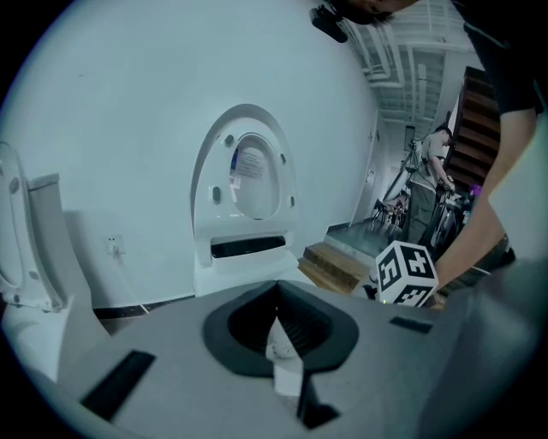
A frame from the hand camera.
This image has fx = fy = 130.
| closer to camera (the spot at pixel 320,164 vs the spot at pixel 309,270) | spot at pixel 320,164 |
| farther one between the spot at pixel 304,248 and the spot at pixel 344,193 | spot at pixel 344,193 |
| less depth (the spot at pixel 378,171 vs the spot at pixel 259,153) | spot at pixel 259,153 |
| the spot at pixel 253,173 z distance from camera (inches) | 19 |
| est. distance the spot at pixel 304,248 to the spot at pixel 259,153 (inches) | 38 |
